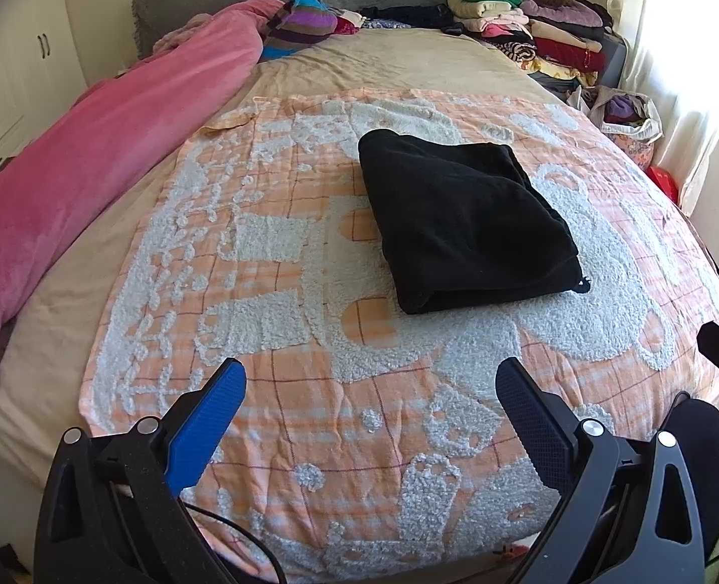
Distance from camera to the black garment at 465,219: does it exceed 6 inches?
[A] No
[B] Yes
-> B
Determine whether the point at 196,164 or the point at 292,118 is closer to the camera.
[A] the point at 196,164
[B] the point at 292,118
-> A
How far from the camera would you say the point at 263,480 is?
[A] 21.2 inches
[B] 12.9 inches
[C] 7.8 inches
[D] 4.8 inches
-> C
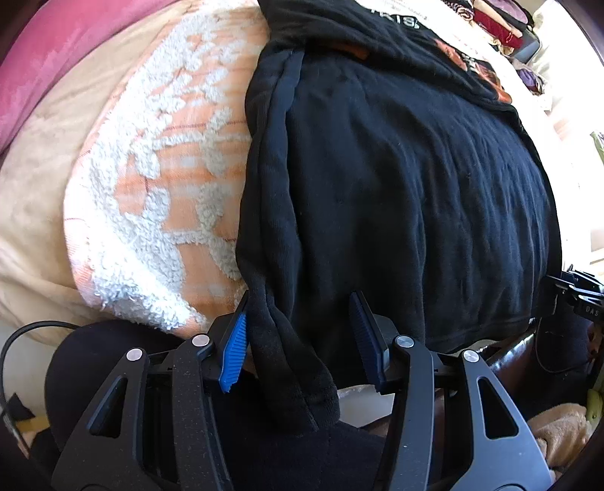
Distance from camera to the black T-shirt at 408,181: does it exceed 2 inches?
[A] Yes
[B] No
-> A
Determine whether the orange-and-white fleece blanket at 159,196 or the point at 393,84 is closer to the camera.
[A] the point at 393,84
[B] the orange-and-white fleece blanket at 159,196
-> B
How far from the camera would you say the point at 441,262 is?
[A] 1.1 inches
[B] 5.1 inches
[C] 2.3 inches
[D] 11.2 inches
-> B
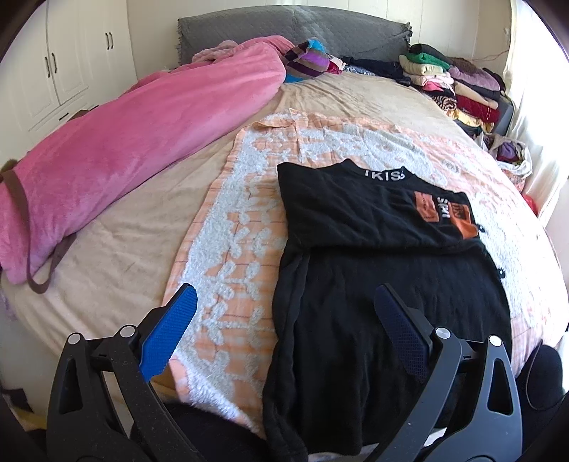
Distance from camera to the orange-and-white bear blanket at 242,220: does it exceed 18 inches?
[A] Yes
[B] No
-> B
Determine whether the point at 198,387 or the rolled pink blanket at 117,152 is closer to the camera.
[A] the rolled pink blanket at 117,152
[B] the point at 198,387
-> B
How far from the camera would you say the point at 357,286 is?
[A] 4.6 inches
[B] 3.2 inches
[C] 9.7 inches
[D] 6.7 inches
-> C
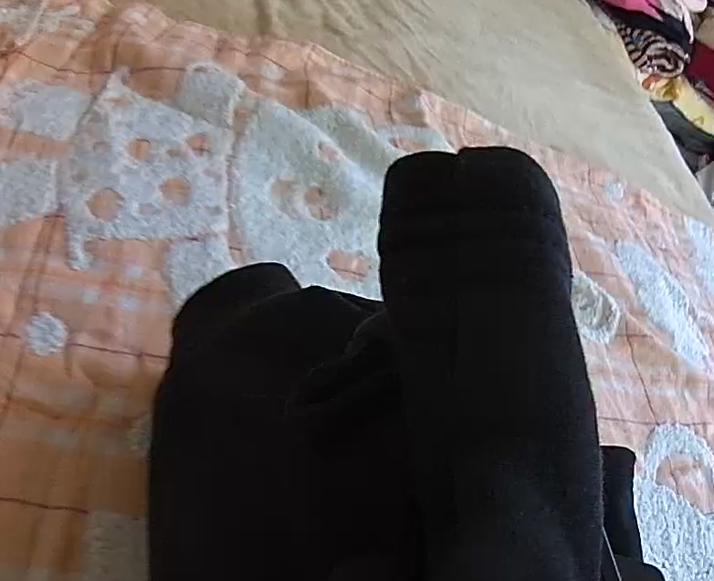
Distance from camera to the black garment at 487,348: does it exceed 2 inches?
[A] No
[B] Yes
-> B
Determine whether the point at 708,177 or the point at 322,281 is closer to the camera.
[A] the point at 322,281
[B] the point at 708,177
-> A
How far from the camera would you say the point at 458,513 is?
[A] 3.4 inches
[B] 1.8 inches
[C] 12.4 inches
[D] 6.5 inches
-> A
